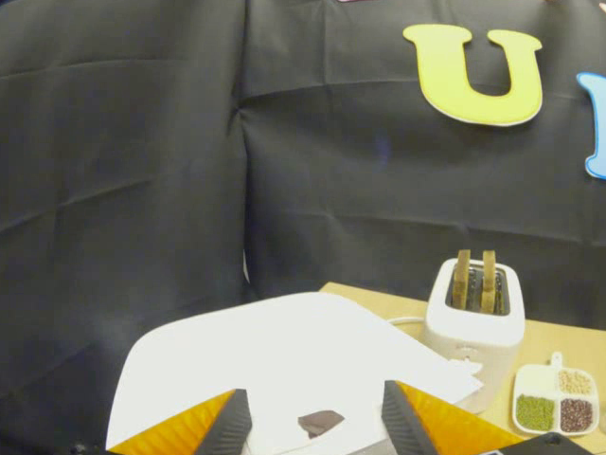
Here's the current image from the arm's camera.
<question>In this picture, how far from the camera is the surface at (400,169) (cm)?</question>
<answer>62.0</answer>
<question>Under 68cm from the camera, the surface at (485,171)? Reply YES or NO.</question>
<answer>YES</answer>
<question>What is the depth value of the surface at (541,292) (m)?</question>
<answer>0.522</answer>
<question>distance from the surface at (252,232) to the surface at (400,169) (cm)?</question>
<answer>44.9</answer>
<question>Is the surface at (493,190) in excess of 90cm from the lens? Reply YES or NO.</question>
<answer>NO</answer>
